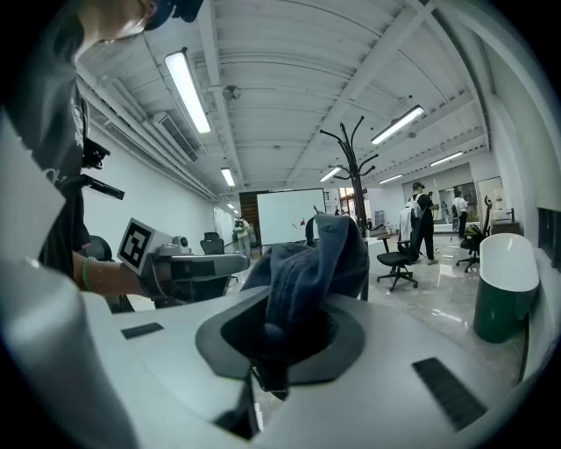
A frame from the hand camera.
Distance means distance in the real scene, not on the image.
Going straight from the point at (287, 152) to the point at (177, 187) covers 3.0 m.
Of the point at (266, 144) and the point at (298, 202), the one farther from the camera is the point at (266, 144).
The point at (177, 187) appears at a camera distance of 2.9 m.
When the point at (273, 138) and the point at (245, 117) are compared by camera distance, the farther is the point at (273, 138).
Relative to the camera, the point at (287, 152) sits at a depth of 3.1 m.
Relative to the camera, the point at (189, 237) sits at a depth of 3.3 m.
